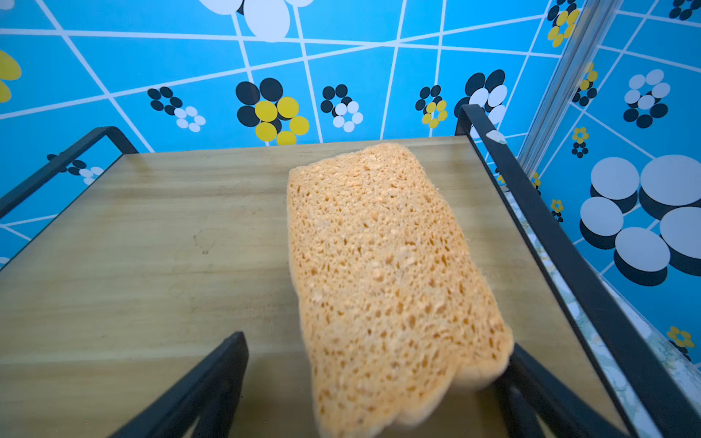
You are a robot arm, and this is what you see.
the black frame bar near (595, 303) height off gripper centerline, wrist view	Up: 1.9 centimeters.
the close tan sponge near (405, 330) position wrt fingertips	Right: 1.3 centimeters, up: 1.9 centimeters, back: 0.9 centimeters.
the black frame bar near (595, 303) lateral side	Right.
